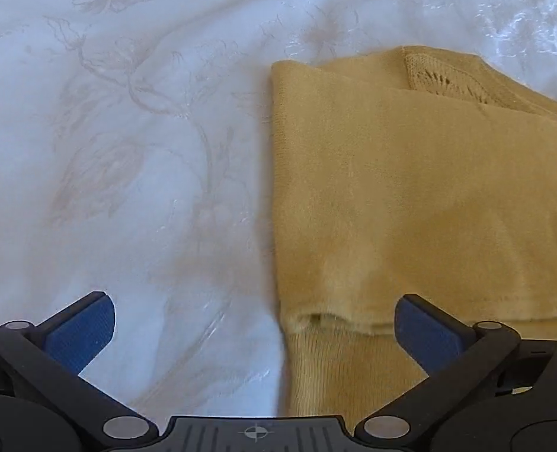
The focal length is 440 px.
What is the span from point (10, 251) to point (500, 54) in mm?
328

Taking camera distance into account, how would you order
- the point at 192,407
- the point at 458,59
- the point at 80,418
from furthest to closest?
the point at 458,59, the point at 192,407, the point at 80,418

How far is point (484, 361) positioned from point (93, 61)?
0.274 meters

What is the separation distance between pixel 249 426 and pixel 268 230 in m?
0.144

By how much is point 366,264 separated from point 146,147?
127mm

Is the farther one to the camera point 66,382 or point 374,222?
point 374,222

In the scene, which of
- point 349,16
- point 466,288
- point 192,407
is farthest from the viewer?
point 349,16

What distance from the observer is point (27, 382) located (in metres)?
0.070

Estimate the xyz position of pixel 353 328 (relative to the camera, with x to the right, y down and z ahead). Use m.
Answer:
(0.033, 0.045, 0.186)

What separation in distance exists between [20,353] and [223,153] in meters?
0.161

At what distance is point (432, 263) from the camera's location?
198 mm

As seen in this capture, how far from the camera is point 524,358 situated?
84mm

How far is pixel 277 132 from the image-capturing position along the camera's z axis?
0.226 meters

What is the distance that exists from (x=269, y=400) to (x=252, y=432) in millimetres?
117

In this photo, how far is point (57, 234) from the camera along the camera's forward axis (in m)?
0.198

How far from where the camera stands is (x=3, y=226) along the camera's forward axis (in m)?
0.199

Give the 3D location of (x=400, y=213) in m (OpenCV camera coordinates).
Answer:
(0.060, -0.006, 0.208)

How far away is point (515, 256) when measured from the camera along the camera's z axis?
0.648 ft

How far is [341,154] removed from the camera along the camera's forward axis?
0.222 metres

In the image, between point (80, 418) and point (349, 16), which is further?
point (349, 16)

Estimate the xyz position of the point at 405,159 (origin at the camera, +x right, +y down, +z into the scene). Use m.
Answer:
(0.067, -0.034, 0.221)

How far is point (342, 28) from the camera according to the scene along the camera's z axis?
268 millimetres
